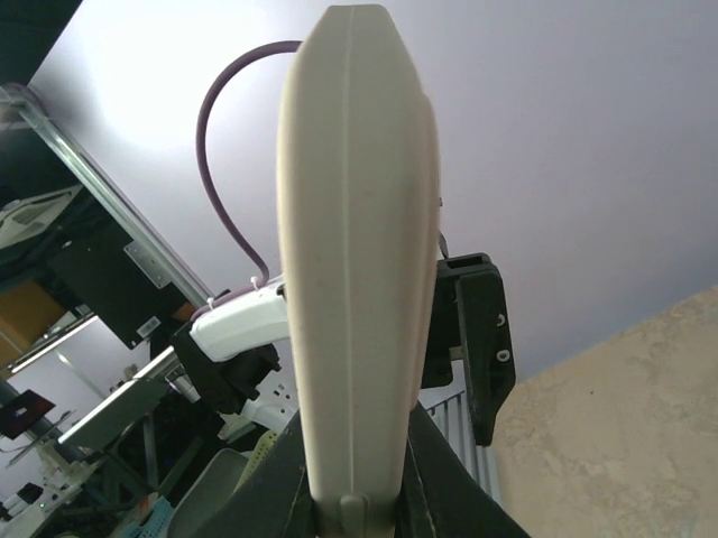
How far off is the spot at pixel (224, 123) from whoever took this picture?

Approx. 28.4 inches

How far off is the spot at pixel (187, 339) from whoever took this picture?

Approx. 19.2 inches

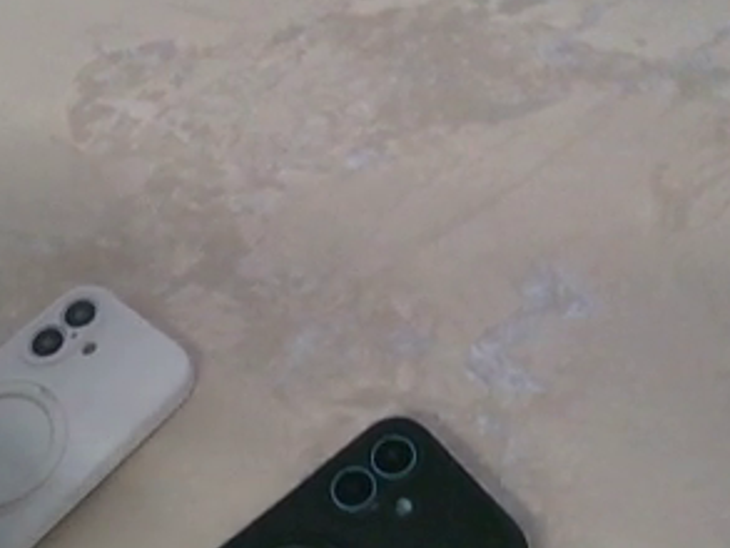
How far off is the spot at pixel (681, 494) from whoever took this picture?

Approx. 12.7 inches

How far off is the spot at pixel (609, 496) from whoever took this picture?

Approx. 12.8 inches

